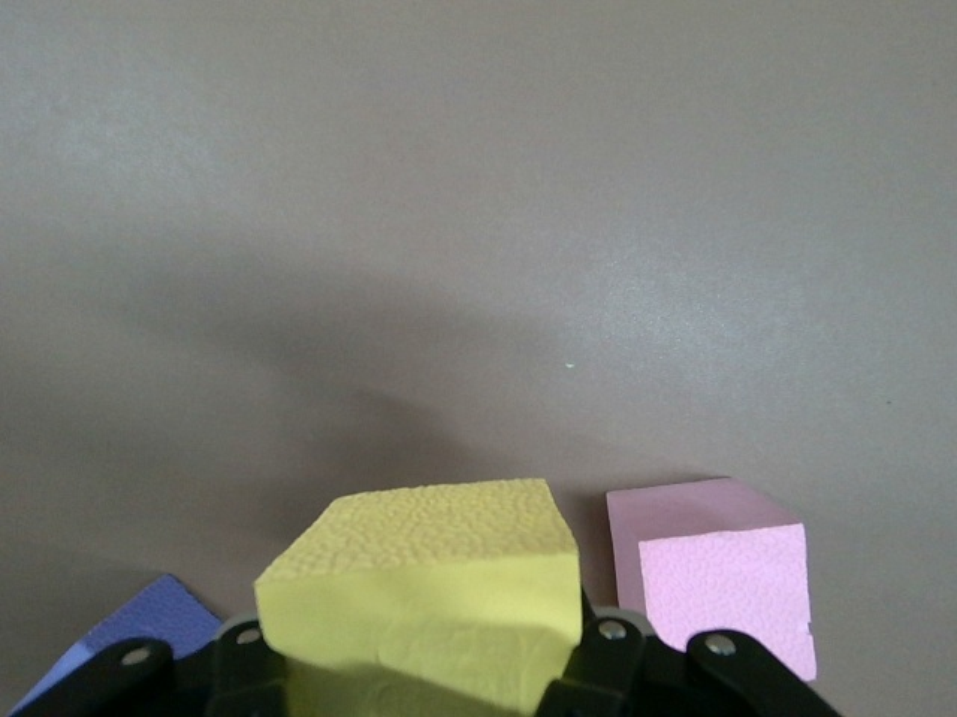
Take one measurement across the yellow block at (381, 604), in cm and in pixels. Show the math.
Actual size ≈ 5.7 cm
Opposite edges: (258, 612), (579, 593)
Apparent size = sqrt((579 - 258)^2 + (612 - 593)^2) = 322 px
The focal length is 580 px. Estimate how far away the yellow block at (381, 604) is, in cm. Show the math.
Depth = focal length * actual size / apparent size = 580 * 5.7 / 322 = 10.3 cm
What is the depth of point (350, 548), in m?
0.11
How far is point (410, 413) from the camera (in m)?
0.27
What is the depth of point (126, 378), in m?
0.27
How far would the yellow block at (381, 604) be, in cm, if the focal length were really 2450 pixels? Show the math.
Depth = focal length * actual size / apparent size = 2450 * 5.7 / 322 = 43.4 cm
